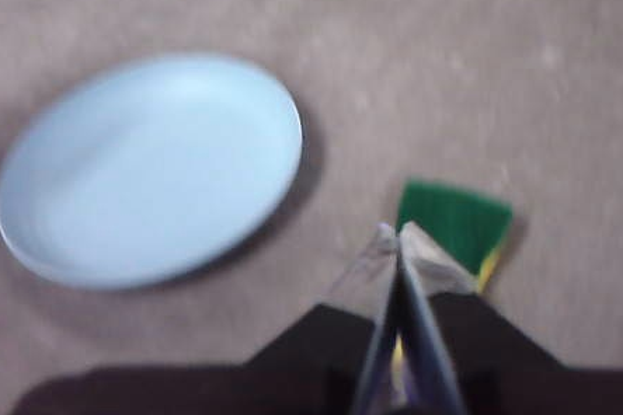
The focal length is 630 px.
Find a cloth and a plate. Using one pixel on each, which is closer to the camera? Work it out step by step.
Cloth: at (456, 219), depth ≈ 36.9 cm
Plate: at (152, 163), depth ≈ 45.2 cm
Compare the depths: 36.9 < 45.2
Answer: cloth
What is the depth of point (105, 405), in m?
0.053
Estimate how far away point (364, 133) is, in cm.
46.6
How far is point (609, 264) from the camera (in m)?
0.379
